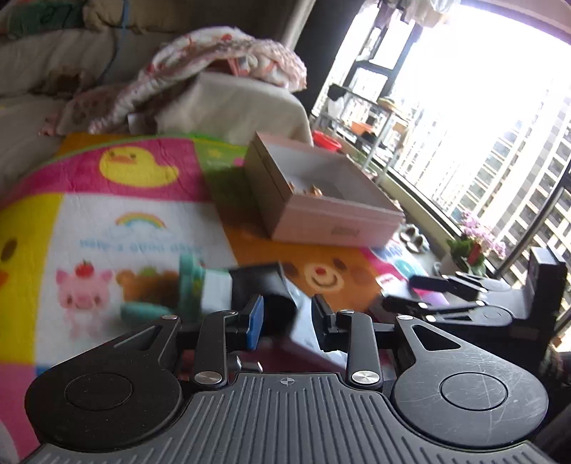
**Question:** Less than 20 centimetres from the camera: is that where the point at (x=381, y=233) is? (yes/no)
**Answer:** No.

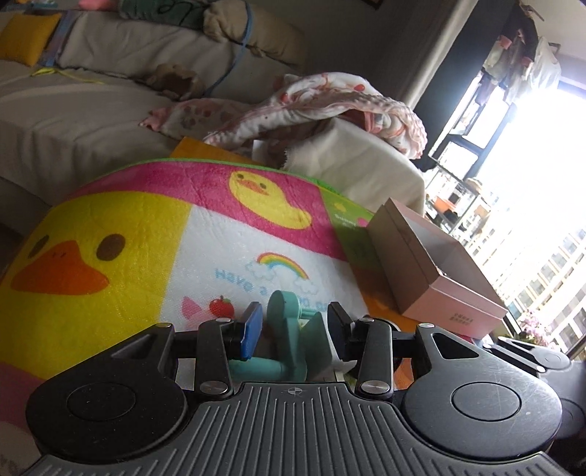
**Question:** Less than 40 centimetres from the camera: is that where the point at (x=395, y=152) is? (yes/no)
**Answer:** No.

